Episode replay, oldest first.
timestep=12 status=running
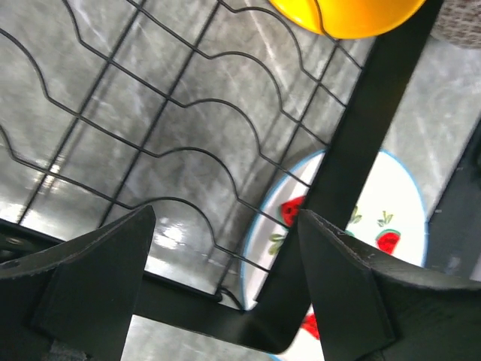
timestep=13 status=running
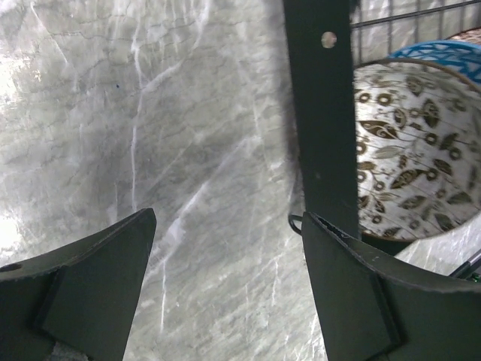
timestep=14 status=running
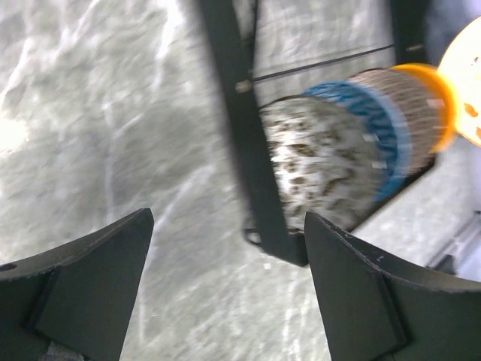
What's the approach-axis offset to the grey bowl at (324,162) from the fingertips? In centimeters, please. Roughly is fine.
11 cm
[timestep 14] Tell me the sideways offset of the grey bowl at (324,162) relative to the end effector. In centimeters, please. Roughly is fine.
Right 8 cm
